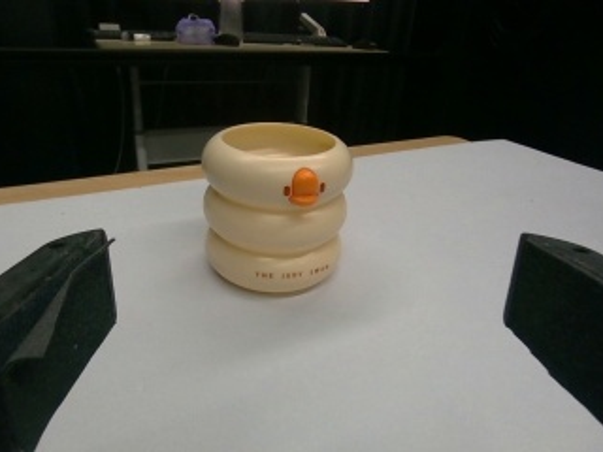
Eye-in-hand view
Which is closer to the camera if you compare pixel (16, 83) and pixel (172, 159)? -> pixel (16, 83)
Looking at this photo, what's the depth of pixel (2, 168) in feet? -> 4.9 feet
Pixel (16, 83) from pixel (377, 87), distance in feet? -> 5.9 feet
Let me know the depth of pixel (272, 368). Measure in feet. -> 0.7 feet
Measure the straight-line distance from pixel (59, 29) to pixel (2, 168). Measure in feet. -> 2.0 feet
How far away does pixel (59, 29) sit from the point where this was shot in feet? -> 4.1 feet
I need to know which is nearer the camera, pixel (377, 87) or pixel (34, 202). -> pixel (34, 202)
